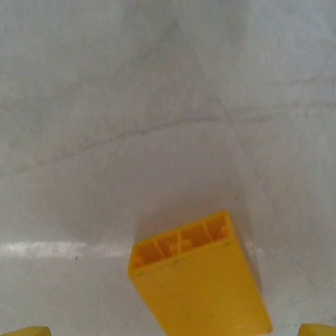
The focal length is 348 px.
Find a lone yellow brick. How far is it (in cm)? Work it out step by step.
Location: (198, 286)
Edge pixels: (149, 308), (251, 270)
Size in the image = √((251 − 149)² + (308 − 270)²) = 109 px
Actual size ≈ 3.2 cm
Distance = focal length × actual size ÷ size in the image = 348 × 3.2 ÷ 109 = 10.2 cm
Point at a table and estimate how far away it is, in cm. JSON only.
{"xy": [67, 132], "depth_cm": 9.3}
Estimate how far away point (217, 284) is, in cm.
9.7
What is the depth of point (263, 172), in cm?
9.6
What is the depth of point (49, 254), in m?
0.112
